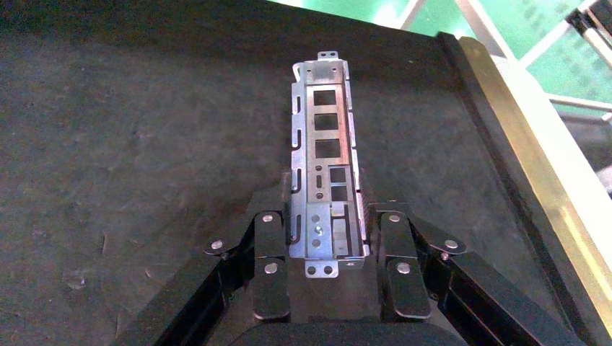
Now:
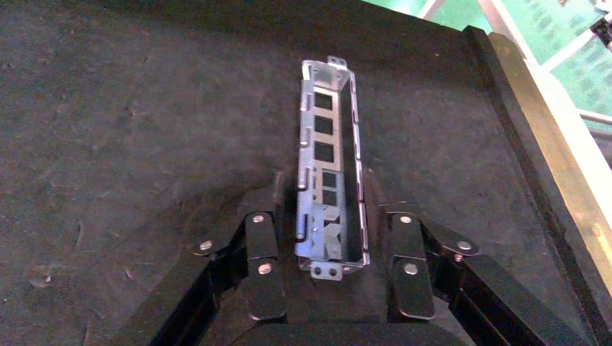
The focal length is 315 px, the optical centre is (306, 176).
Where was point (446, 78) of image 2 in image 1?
[420, 83]
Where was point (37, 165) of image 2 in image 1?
[64, 187]
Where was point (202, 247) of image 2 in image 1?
[213, 246]
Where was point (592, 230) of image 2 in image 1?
[558, 212]
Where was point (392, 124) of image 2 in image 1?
[372, 129]
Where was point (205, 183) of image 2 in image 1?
[207, 193]
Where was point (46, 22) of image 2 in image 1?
[61, 62]
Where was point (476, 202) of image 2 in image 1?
[451, 194]
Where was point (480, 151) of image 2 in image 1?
[453, 148]
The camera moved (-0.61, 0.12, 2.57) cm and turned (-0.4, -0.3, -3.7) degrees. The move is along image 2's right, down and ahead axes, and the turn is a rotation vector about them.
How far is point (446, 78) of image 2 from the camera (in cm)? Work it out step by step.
Same point in image 1: (420, 83)
Lens distortion: small
With the camera's turn undone = (420, 83) rotated by (0.4, 0.3, 3.7) degrees = (428, 88)
Disparity in x = 428 − 446 = -18 px
Pixels from centre = 428 − 306 = 122 px
Depth = (focal length × move right − pixels from centre × move ahead) / disparity = (315 × (-0.61) − 122 × 2.57) / (-18) = (-192.15 − 313.54) / (-18) = -505.69 / (-18) = 28.1 cm
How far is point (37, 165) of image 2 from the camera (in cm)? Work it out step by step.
Same point in image 1: (64, 187)
Lens distortion: small
With the camera's turn undone = (64, 187) rotated by (0.4, 0.3, 3.7) degrees = (66, 169)
Disparity in x = 66 − 37 = 29 px
Pixels from centre = 66 − 306 = -240 px
Depth = (focal length × move right − pixels from centre × move ahead) / disparity = (315 × (-0.61) − (-240) × 2.57) / 29 = (-192.15 − (-616.8)) / 29 = 424.65 / 29 = 14.6 cm
